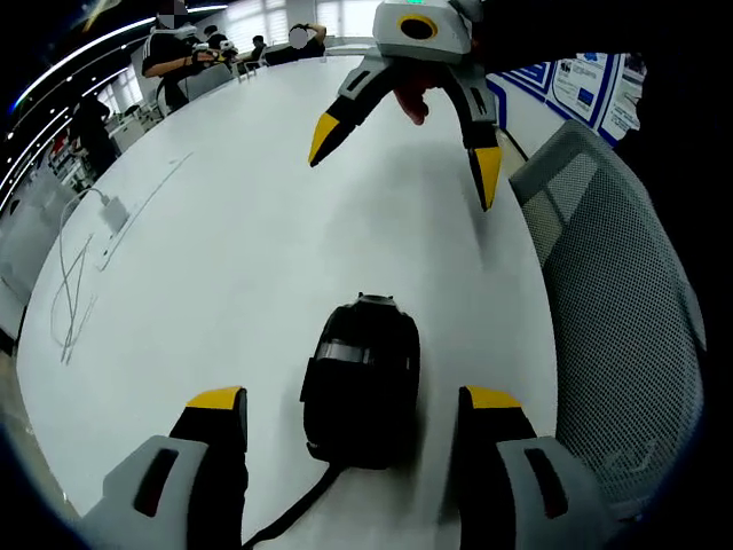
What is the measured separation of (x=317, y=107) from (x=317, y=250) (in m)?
0.412

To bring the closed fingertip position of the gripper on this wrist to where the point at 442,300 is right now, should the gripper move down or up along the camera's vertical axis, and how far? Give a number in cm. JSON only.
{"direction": "up", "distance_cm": 4.1}

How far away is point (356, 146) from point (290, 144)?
10.7 centimetres

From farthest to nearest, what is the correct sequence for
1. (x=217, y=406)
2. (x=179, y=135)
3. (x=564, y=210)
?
(x=179, y=135), (x=564, y=210), (x=217, y=406)

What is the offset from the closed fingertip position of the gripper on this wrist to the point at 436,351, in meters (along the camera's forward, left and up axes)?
(0.052, -0.052, 0.005)

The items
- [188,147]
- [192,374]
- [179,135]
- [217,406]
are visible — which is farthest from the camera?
[179,135]

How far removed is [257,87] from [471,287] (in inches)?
38.03

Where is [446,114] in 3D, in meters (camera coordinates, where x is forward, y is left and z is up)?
(0.417, -0.185, 0.360)

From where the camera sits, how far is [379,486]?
0.116m

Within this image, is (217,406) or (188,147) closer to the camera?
(217,406)

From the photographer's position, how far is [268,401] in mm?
147

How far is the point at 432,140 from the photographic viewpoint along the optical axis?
0.339 metres

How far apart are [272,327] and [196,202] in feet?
0.755

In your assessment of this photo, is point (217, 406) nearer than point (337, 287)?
Yes

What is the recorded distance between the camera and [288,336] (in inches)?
6.90

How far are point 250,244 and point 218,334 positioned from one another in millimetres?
95

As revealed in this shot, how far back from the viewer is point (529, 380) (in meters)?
0.151

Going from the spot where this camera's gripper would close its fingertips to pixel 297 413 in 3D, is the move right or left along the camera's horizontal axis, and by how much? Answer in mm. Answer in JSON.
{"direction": "left", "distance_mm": 47}

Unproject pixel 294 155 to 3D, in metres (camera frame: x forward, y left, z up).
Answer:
(0.312, 0.097, 0.180)

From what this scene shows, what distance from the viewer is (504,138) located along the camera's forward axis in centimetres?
195.8

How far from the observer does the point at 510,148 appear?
6.024ft

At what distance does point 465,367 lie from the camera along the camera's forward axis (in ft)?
0.525

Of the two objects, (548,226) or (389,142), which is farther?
(389,142)

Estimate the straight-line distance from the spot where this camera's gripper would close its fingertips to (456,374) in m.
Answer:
0.079

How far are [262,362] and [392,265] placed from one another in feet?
0.436

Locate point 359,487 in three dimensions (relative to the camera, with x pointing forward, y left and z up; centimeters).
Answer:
(11.5, 0.2, -13.6)

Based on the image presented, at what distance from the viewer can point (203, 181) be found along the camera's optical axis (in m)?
0.292
